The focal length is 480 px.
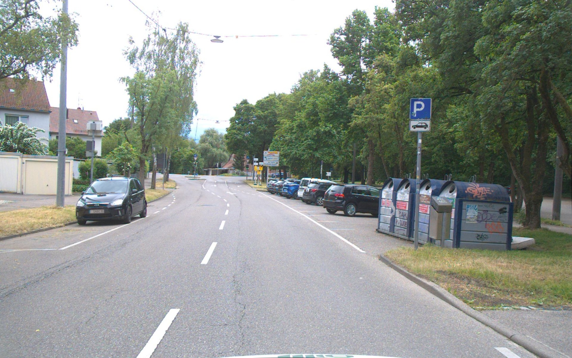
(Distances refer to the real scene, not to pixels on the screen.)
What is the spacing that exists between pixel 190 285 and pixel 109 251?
13.8 feet

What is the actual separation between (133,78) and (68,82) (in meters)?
24.5

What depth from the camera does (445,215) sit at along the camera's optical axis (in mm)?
10124

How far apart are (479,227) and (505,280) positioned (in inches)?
183

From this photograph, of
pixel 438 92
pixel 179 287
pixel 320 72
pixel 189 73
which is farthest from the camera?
pixel 189 73

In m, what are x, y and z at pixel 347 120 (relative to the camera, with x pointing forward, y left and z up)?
(34.56, -4.09, 3.83)

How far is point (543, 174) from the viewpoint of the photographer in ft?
51.3

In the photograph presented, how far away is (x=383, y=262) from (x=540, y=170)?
30.5 ft

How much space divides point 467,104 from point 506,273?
25.4 metres

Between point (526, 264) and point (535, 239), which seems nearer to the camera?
point (526, 264)

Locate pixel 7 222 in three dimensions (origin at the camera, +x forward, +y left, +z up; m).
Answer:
(14.66, 8.62, -1.34)

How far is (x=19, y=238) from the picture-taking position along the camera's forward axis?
13.2m

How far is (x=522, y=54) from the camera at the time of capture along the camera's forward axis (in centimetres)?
845

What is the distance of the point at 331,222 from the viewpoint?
17902 mm

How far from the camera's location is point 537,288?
6589 mm

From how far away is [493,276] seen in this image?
7.01 metres

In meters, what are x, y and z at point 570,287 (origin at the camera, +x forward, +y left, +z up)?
(6.53, -3.80, -1.43)

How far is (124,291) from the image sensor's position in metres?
6.67

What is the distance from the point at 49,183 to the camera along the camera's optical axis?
31679 millimetres

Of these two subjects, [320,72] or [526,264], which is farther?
[320,72]

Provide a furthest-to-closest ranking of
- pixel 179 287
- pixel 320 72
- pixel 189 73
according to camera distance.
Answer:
pixel 189 73
pixel 320 72
pixel 179 287

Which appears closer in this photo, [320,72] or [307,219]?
[307,219]

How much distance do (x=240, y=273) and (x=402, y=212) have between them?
714cm
